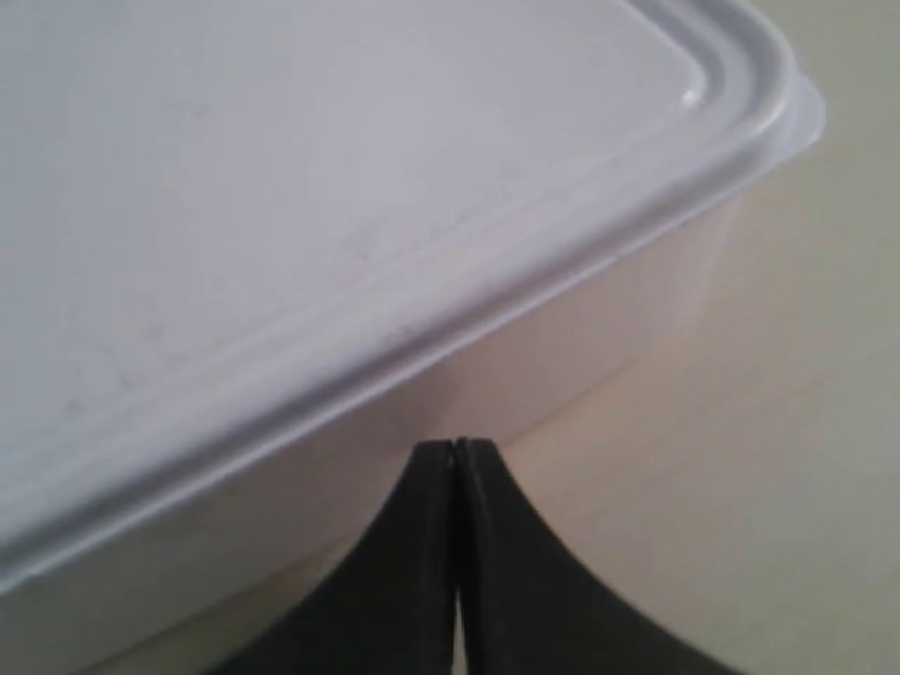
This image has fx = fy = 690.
What movement along the gripper's own three axes takes its tips to the white container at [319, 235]?
Move the gripper 0.9 inches to the left, 1.7 inches up and 0.2 inches forward.

